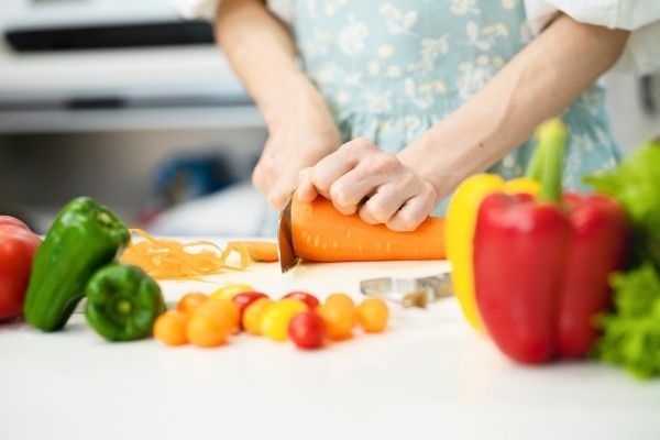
What's the camera's distance to the red bell pepper at (546,264)? (in cm) Just the number.
=> 77
Is the orange carrot at (359,237) farther from the camera than pixel (602,377)?
=> yes
Of the green bell pepper at (70,261) and the green leafy vegetable at (638,198), which has the smaller depth?
=> green leafy vegetable
For pixel (387,98) and the yellow bell pepper at (466,228), how much farther from the camera is the first? (in cm) Just the number.
=> 50
Where along the depth axis is pixel (608,251), counting from the camera? (in cm) Just the number.
=> 77
What depth would a depth sensor at the camera report for pixel (595,338)? (in cm) Just the number.
=> 79
